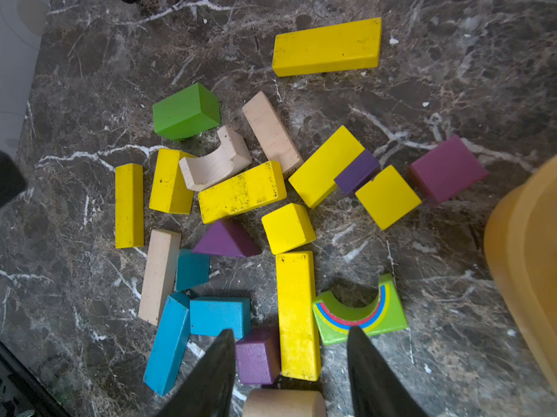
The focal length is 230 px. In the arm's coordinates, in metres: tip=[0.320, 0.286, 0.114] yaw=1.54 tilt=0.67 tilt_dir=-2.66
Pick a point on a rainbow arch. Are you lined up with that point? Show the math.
Rainbow arch: pixel (359, 314)
Going straight down, the gripper lands at: (338, 287)
Offset right in the picture ~ 0.018 m
Offset up in the picture ~ -0.013 m
Picture right, in the arm's axes = (cos(yaw), sin(yaw)) = (cos(1.54), sin(1.54)) = (0.031, 1.000)
Picture up, in the arm's axes = (-sin(yaw), cos(yaw)) = (-1.000, 0.031)
Move = offset right * picture right + offset up * picture up = 0.018 * (0.031, 1.000) + (-0.013) * (-1.000, 0.031) = (0.014, 0.018) m
New position = tip + move = (0.320, 0.286) + (0.014, 0.018) = (0.334, 0.304) m
Distance to move = sqrt(0.014**2 + 0.018**2) = 0.023 m
Lined up (within 0.02 m)? 0.023 >= 0.02, so no
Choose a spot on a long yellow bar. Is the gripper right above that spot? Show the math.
Long yellow bar: pixel (297, 314)
Going straight down, the gripper lands at: (338, 287)
Offset right in the picture ~ -0.029 m
Offset up in the picture ~ -0.020 m
Picture right, in the arm's axes = (cos(yaw), sin(yaw)) = (cos(1.54), sin(1.54)) = (0.031, 1.000)
Picture up, in the arm's axes = (-sin(yaw), cos(yaw)) = (-1.000, 0.031)
Move = offset right * picture right + offset up * picture up = -0.029 * (0.031, 1.000) + (-0.020) * (-1.000, 0.031) = (0.019, -0.030) m
New position = tip + move = (0.320, 0.286) + (0.019, -0.030) = (0.339, 0.256) m
Distance to move = sqrt(0.019**2 + (-0.030)**2) = 0.036 m
Lined up (within 0.02 m)? 0.036 >= 0.02, so no
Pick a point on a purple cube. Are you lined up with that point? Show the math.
Purple cube: pixel (257, 356)
Going straight down, the gripper lands at: (338, 287)
Offset right in the picture ~ -0.058 m
Offset up in the picture ~ -0.048 m
Picture right, in the arm's axes = (cos(yaw), sin(yaw)) = (cos(1.54), sin(1.54)) = (0.031, 1.000)
Picture up, in the arm's axes = (-sin(yaw), cos(yaw)) = (-1.000, 0.031)
Move = offset right * picture right + offset up * picture up = -0.058 * (0.031, 1.000) + (-0.048) * (-1.000, 0.031) = (0.046, -0.059) m
New position = tip + move = (0.320, 0.286) + (0.046, -0.059) = (0.366, 0.227) m
Distance to move = sqrt(0.046**2 + (-0.059)**2) = 0.075 m
Lined up (within 0.02 m)? 0.075 >= 0.02, so no
